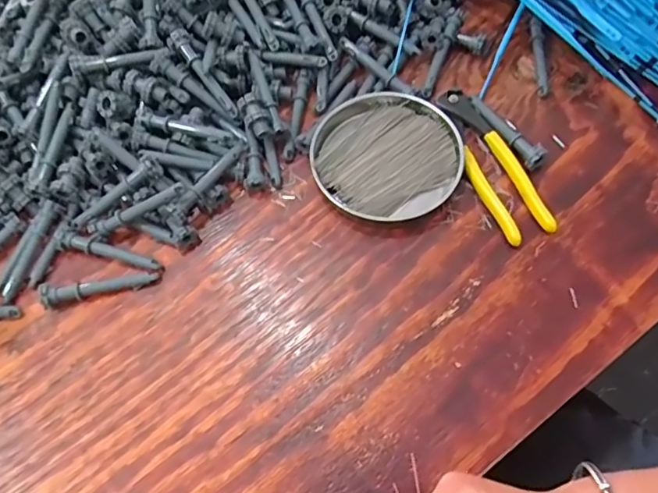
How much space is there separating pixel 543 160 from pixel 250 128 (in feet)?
0.88

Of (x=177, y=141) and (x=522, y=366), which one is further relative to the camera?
(x=177, y=141)

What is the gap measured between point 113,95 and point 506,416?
0.44m

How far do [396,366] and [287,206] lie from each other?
0.17 m

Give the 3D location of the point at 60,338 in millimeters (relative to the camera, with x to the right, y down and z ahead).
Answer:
(-223, 76, 455)

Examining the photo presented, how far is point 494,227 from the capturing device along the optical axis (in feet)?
1.55

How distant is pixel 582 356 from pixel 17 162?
52.1 centimetres

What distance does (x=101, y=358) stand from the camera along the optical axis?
17.54 inches

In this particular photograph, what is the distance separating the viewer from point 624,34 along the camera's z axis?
0.50 m

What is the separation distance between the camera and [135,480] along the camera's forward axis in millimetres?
403

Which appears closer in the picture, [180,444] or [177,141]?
[180,444]

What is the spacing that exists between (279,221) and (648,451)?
421 millimetres

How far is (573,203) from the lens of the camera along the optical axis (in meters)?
0.48

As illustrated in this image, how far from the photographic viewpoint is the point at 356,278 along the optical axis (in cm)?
46.1

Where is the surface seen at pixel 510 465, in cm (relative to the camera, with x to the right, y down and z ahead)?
(17.5, 21.1, 52.9)

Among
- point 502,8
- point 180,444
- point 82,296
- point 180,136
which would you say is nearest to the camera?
point 180,444

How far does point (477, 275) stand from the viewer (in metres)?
0.46

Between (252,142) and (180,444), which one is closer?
(180,444)

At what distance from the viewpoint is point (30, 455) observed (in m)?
0.42

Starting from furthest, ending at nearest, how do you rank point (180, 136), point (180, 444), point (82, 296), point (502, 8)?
point (502, 8) > point (180, 136) > point (82, 296) > point (180, 444)

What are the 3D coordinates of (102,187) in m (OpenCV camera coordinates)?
(-0.207, -0.054, 0.501)

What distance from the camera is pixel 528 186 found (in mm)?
477
